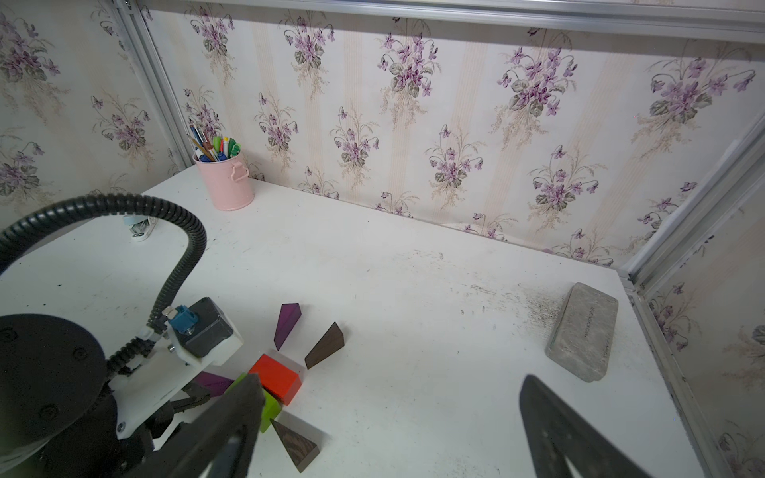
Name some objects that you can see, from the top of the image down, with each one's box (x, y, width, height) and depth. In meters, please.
1. pink bucket: [194, 153, 60, 58], 0.604 m
2. purple wedge block: [274, 303, 28, 47], 0.415 m
3. red block: [249, 354, 53, 51], 0.340 m

